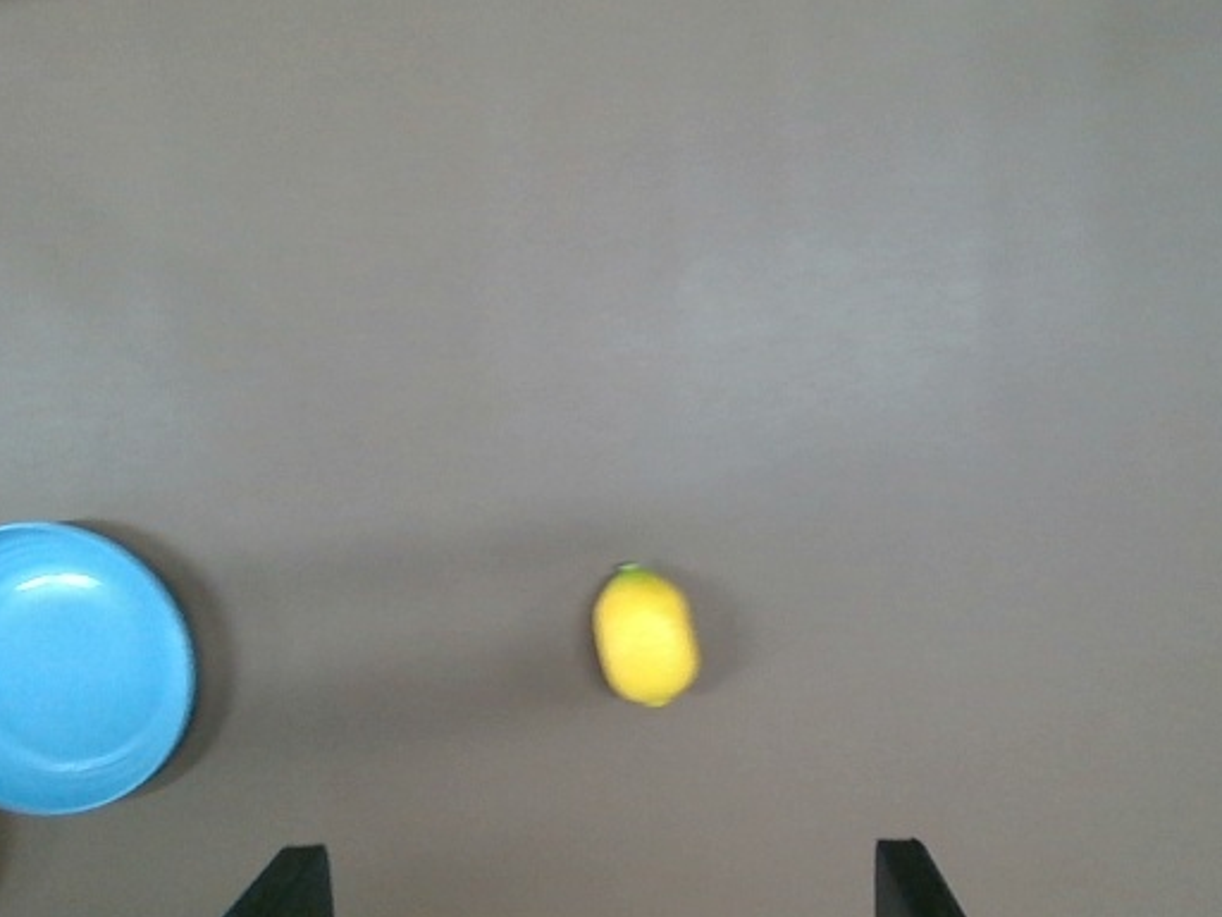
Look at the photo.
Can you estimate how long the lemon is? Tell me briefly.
Maybe 9.3 cm.
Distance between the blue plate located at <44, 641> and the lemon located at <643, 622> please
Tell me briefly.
I'd say 42.1 cm.
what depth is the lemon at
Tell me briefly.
It's about 57.5 cm away.
